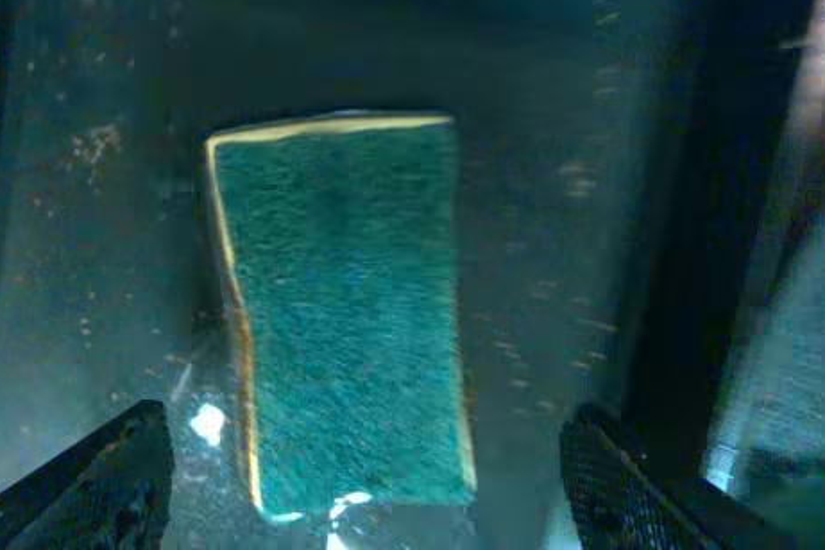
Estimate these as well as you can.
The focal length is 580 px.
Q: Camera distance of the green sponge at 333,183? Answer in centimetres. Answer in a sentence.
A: In this image, the depth of the green sponge at 333,183 is roughly 12.5 cm.
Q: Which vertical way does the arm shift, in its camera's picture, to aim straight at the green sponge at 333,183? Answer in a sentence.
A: To face the green sponge at 333,183 head-on, the arm should shift in its camera frame up.
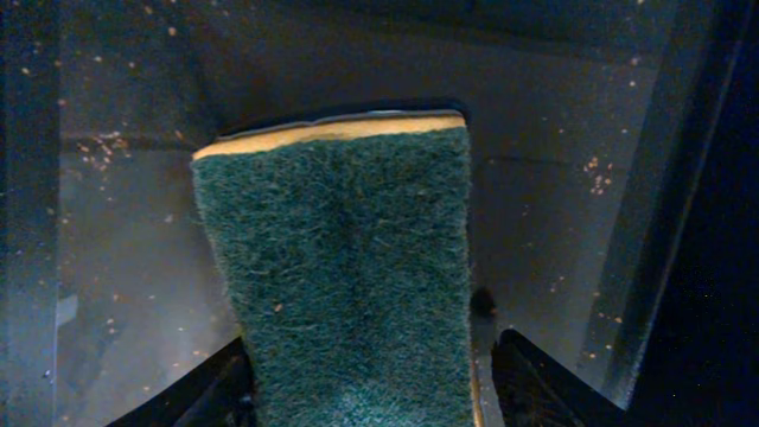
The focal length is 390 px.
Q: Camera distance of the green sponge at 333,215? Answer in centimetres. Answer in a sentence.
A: In this image, the depth of the green sponge at 333,215 is roughly 7.2 cm.
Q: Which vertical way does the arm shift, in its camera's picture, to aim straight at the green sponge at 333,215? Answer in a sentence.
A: To face the green sponge at 333,215 head-on, the arm should shift in its camera frame up.
